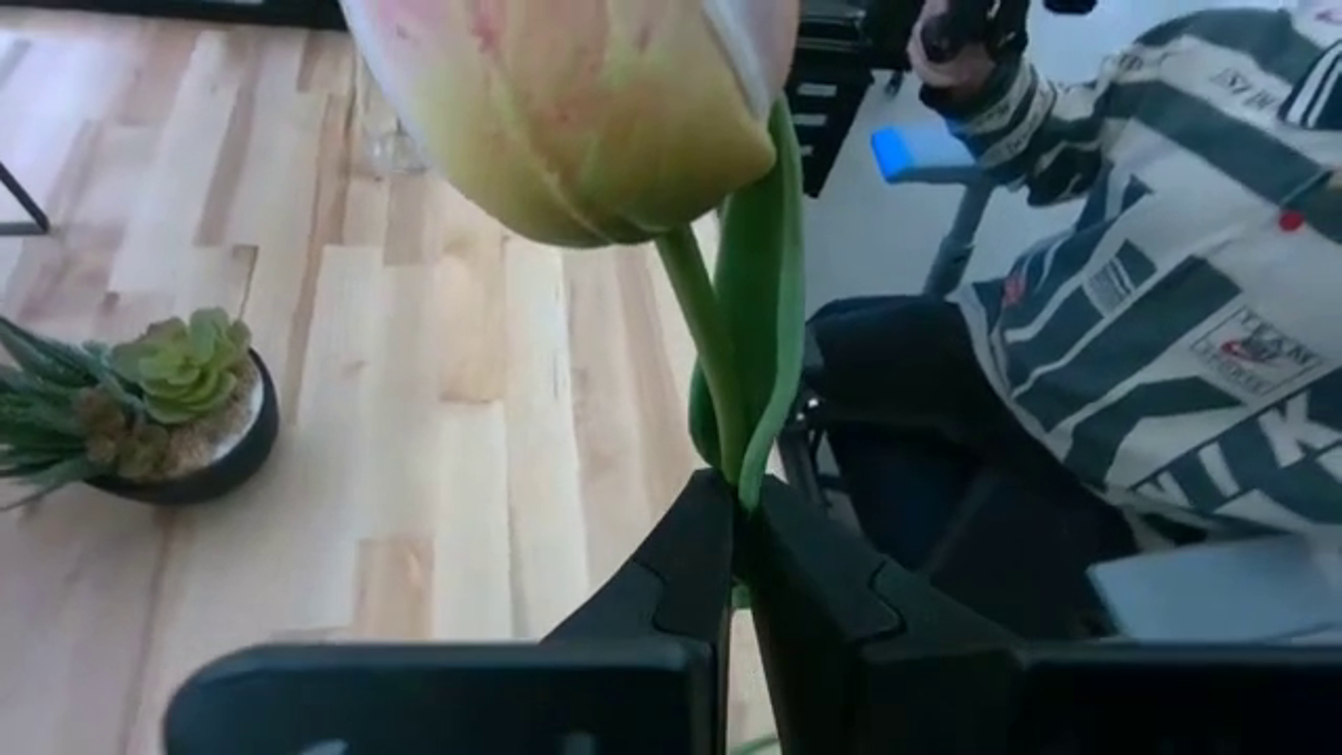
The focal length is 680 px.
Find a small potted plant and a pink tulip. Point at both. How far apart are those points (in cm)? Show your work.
Small potted plant: pixel (137, 418), depth ≈ 33.8 cm
Pink tulip: pixel (579, 103), depth ≈ 7.3 cm
Offset across the image ≈ 26.5 cm
Depth offset = 33.8 − 7.3 = 26.5 cm
Distance = √(offset across the image² + depth offset²) = √(26.5² + 26.5²) = 37.5 cm
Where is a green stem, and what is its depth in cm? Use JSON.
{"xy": [678, 248], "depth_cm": 9.1}
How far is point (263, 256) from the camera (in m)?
0.52
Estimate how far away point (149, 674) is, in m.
0.35
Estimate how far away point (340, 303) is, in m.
0.51
